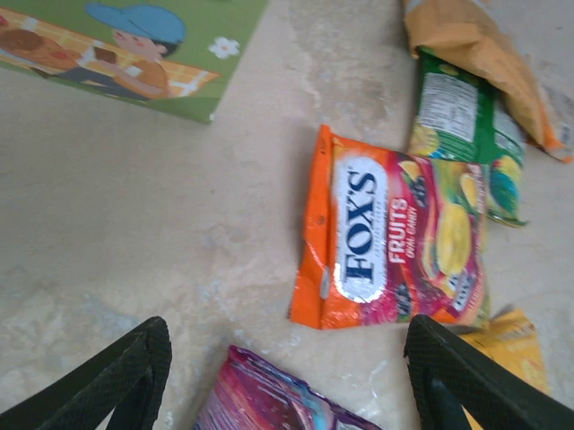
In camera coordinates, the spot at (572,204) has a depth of 0.388 meters.
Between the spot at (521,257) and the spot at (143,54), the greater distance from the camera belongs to the spot at (521,257).
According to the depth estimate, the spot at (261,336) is 0.217 meters from the camera.
